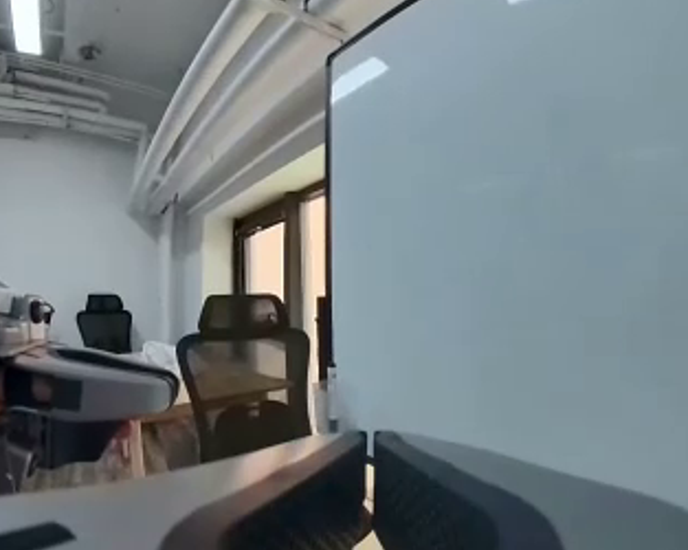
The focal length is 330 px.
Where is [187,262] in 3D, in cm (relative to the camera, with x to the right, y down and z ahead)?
(-138.3, -10.6, 283.2)

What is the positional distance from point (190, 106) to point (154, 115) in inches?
79.97

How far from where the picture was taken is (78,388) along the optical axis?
0.542 ft

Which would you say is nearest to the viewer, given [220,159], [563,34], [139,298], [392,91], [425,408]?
[563,34]

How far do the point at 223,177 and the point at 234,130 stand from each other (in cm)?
72.7

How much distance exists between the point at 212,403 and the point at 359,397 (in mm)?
794

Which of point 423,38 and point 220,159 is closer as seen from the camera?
point 423,38

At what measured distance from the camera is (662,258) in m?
0.26

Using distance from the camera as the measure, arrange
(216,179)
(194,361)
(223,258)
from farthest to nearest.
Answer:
1. (223,258)
2. (216,179)
3. (194,361)

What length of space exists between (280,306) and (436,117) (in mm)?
1064

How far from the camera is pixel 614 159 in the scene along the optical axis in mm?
299

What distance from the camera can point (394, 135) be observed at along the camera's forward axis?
55.9cm

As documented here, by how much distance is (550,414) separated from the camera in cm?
35.0

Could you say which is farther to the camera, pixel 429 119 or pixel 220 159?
pixel 220 159

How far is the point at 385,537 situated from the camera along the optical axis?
0.296 feet

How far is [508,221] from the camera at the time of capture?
403 mm

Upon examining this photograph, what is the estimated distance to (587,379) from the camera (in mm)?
319

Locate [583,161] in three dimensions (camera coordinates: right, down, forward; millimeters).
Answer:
(284, -137, 327)

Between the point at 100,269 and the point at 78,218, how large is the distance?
53.0 cm

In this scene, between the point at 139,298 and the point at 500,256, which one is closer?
the point at 500,256

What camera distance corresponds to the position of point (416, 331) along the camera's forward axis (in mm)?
518

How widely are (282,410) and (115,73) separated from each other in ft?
10.04

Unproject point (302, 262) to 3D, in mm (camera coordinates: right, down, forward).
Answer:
(-259, -75, 2049)
